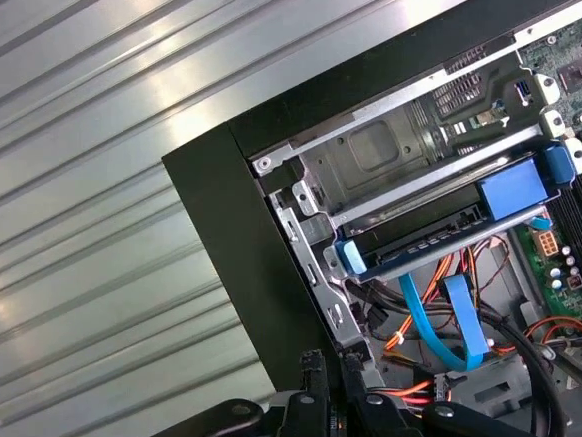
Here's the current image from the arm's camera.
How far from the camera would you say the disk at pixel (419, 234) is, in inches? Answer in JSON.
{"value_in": 7.7}
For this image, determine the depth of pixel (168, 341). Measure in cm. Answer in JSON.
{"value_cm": 37.9}
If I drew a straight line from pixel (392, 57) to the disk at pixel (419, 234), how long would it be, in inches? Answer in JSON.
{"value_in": 3.3}
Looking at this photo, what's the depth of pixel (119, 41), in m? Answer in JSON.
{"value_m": 0.352}
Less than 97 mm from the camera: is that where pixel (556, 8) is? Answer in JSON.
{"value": false}
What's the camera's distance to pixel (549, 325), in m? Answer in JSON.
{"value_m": 0.333}
